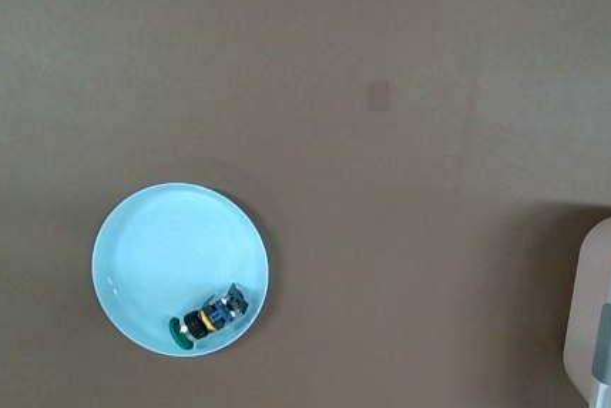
Before I do anything, I need to know how wide the light blue plate is. (in centimeters) No need to be exact.
Answer: 18
Find the distance between the light blue plate and the camera. (in centimeters) No need to be exact.
Answer: 59
